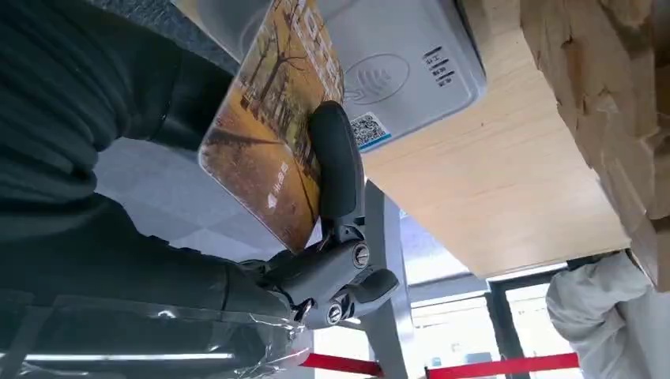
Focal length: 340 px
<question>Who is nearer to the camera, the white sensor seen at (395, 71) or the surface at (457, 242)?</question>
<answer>the white sensor seen at (395, 71)</answer>
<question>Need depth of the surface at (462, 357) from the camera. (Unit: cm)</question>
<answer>about 330.9 cm</answer>
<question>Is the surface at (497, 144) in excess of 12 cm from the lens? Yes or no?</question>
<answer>yes</answer>
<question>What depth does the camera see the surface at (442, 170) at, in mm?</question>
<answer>about 284 mm</answer>
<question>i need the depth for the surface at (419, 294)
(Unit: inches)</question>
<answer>about 127.9 in</answer>
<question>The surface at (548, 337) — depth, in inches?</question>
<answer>about 115.6 in</answer>
